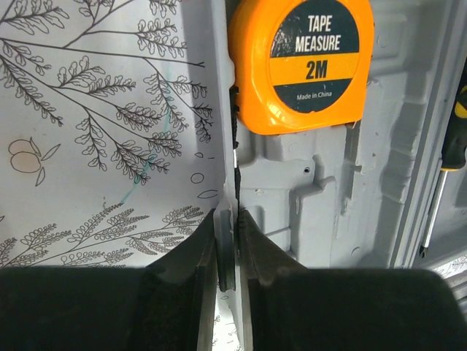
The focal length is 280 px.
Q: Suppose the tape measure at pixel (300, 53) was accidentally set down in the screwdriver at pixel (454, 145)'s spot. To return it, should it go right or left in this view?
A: Left
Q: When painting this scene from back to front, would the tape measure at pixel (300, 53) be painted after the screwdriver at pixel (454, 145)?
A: Yes
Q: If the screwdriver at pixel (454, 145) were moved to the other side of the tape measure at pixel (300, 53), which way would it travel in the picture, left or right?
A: Left
